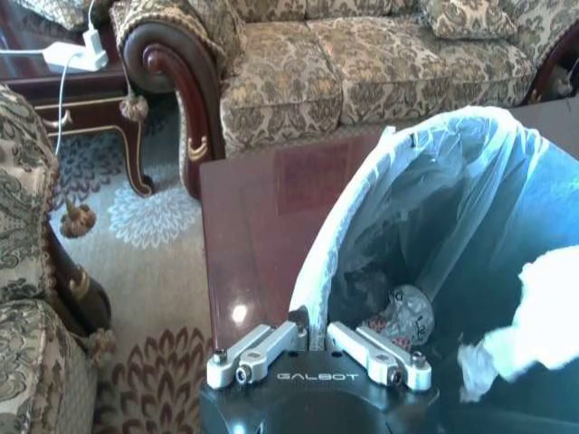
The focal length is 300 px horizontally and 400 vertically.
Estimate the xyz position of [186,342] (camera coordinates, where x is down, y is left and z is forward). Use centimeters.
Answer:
(33.7, 39.7, 107.9)

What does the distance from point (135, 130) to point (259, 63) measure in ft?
1.864

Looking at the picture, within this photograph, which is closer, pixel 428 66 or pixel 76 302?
pixel 76 302

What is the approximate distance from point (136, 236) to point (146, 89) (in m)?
0.500

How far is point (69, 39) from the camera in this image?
1.182 meters

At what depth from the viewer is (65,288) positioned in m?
0.814

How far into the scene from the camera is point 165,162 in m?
1.524

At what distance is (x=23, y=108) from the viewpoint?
0.676 meters

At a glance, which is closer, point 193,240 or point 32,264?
point 32,264

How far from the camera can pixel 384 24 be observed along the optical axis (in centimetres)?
159.0

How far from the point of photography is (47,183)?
0.662 metres

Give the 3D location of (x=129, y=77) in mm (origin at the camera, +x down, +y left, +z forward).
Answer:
(-393, 602, 1066)

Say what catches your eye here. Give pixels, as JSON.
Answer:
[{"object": "white scrap", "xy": [533, 330]}, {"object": "clear bottle", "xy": [403, 316]}]

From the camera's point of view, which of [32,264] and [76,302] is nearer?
[32,264]

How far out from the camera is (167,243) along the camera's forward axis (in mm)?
1291

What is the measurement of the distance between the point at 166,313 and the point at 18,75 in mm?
825

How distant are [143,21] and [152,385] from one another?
0.929 metres

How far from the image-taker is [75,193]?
1425 millimetres
